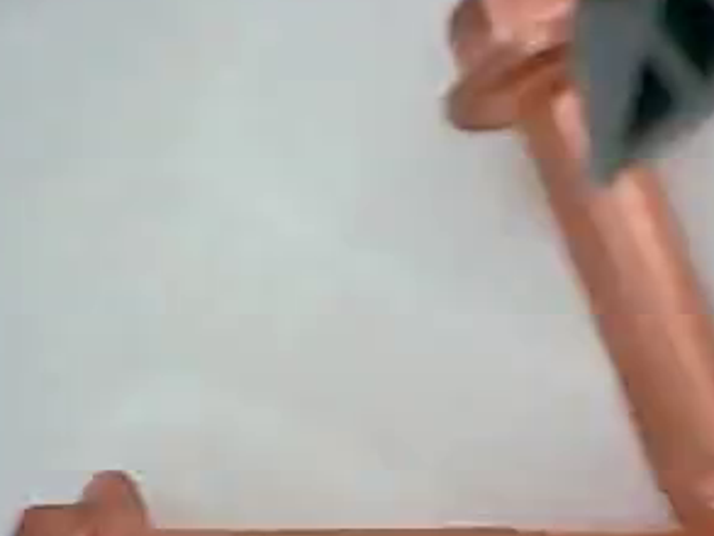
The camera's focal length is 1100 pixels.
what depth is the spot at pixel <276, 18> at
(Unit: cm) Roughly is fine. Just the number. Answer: 24
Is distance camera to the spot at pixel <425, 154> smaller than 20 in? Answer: Yep.
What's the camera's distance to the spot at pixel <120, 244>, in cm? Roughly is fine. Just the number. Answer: 22
